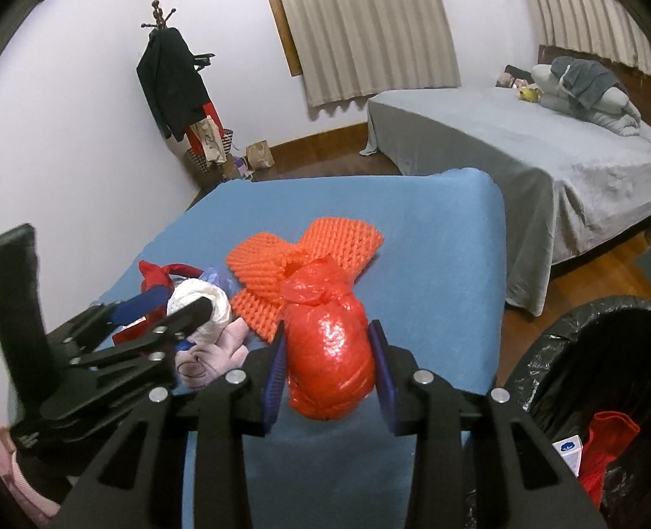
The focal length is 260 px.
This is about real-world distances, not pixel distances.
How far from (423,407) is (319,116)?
2538mm

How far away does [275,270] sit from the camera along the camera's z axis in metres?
0.22

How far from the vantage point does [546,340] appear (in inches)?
4.89

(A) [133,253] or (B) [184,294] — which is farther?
(A) [133,253]

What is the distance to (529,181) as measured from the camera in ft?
1.62

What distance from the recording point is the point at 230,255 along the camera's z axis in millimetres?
298

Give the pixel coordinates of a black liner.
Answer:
(585, 369)

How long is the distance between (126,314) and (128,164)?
1.37m

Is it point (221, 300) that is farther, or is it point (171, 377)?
point (221, 300)

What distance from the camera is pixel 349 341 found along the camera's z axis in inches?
3.92

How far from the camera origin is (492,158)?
24.43 inches

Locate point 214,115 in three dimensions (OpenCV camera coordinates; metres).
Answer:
(-0.763, -1.013, 1.450)

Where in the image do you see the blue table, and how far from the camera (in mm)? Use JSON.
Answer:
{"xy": [436, 258], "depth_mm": 237}

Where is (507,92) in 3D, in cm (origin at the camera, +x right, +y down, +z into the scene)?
(142.2, -135.8, 133.5)

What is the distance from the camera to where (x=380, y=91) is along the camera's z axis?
2.00 meters

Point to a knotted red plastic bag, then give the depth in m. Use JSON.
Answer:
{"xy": [327, 356], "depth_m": 0.095}

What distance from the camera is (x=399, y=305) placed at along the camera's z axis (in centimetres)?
20.9

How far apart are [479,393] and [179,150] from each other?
6.888 feet

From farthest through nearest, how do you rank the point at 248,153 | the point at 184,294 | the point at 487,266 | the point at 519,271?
the point at 248,153 → the point at 519,271 → the point at 487,266 → the point at 184,294

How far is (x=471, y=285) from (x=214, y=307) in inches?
8.47
